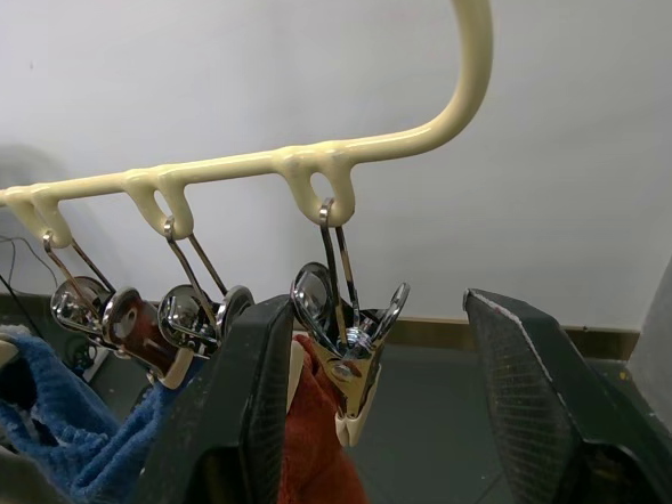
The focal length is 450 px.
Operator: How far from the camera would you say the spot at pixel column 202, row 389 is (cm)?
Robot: around 6.8 centimeters
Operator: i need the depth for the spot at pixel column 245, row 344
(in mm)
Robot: around 76 millimeters
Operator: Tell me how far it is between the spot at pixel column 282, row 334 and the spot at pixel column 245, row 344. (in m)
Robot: around 0.011 meters
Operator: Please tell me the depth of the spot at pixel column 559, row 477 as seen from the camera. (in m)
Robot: around 0.063 meters
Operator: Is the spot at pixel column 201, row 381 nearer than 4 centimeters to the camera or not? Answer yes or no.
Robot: no
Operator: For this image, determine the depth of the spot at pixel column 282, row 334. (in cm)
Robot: around 8.6 centimeters
